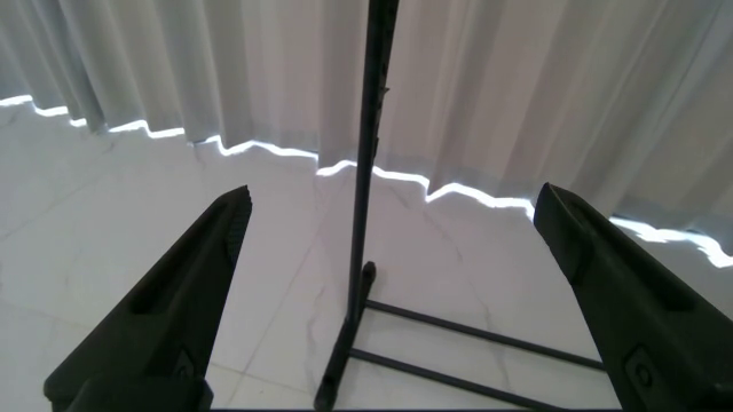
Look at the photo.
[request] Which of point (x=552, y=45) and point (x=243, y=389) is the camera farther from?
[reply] point (x=552, y=45)
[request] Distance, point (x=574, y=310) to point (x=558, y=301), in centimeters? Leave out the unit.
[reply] 4.4
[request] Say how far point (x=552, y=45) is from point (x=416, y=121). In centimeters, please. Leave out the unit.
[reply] 45.8
